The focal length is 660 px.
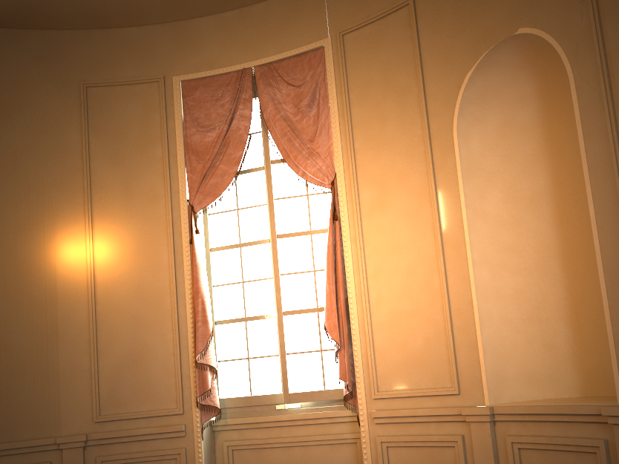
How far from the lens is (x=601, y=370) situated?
12.8 feet

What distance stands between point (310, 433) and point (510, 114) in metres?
2.80

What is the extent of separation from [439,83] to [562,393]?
87.5 inches

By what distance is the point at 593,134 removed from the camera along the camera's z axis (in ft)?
11.5

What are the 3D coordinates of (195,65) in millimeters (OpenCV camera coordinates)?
(-955, -1396, 5716)

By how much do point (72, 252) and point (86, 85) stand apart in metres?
1.43

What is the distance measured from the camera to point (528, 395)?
413cm

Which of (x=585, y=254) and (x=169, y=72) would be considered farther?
(x=169, y=72)

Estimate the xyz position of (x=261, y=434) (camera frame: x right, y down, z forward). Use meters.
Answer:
(-0.38, 1.62, 5.22)

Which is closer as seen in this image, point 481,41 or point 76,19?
point 481,41

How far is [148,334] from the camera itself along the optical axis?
5.32 m

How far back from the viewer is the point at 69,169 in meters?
5.59

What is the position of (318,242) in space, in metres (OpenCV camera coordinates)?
(0.07, 0.08, 5.26)

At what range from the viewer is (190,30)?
5790 millimetres

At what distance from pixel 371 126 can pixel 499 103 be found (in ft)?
3.12

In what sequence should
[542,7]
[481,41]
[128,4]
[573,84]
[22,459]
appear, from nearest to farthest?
1. [573,84]
2. [542,7]
3. [481,41]
4. [22,459]
5. [128,4]

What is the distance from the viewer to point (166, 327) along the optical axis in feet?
17.5

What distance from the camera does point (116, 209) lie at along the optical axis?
5545 mm

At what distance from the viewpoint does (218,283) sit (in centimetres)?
558

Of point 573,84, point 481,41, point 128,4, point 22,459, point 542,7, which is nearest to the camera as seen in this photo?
point 573,84

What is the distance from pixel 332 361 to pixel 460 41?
2.50 meters

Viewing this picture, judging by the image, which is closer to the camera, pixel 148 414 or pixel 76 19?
pixel 148 414

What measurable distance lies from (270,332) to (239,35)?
2.49 meters
